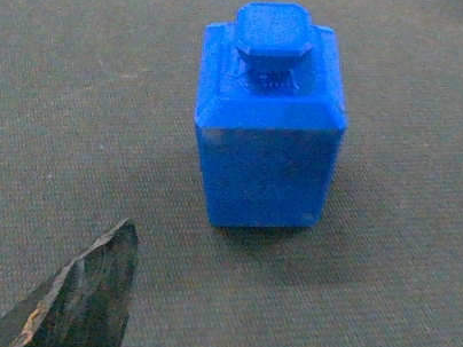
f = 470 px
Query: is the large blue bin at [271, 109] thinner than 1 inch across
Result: No.
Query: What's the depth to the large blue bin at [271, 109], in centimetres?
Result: Close to 13.7 centimetres.
